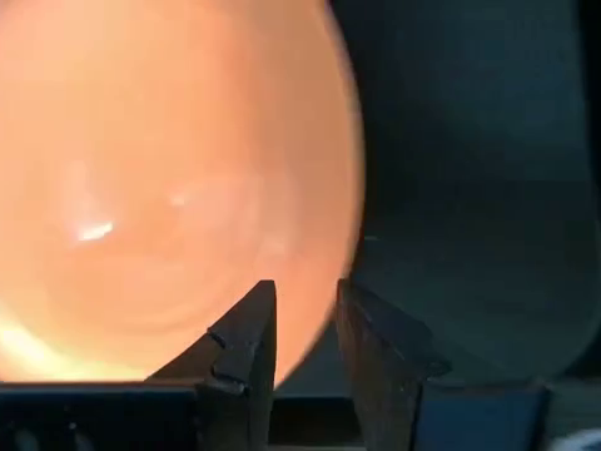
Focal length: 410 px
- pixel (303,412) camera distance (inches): 7.5
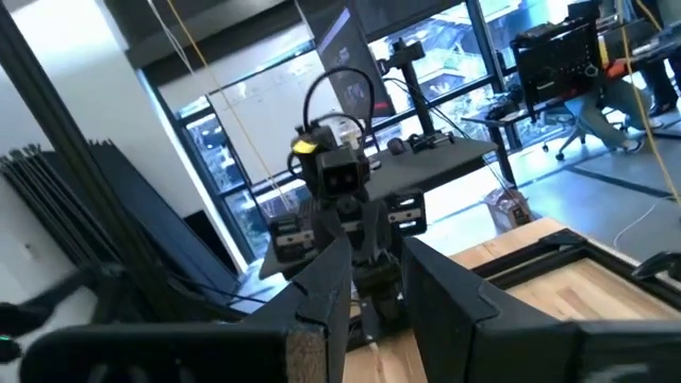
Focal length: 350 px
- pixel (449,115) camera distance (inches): 135.1
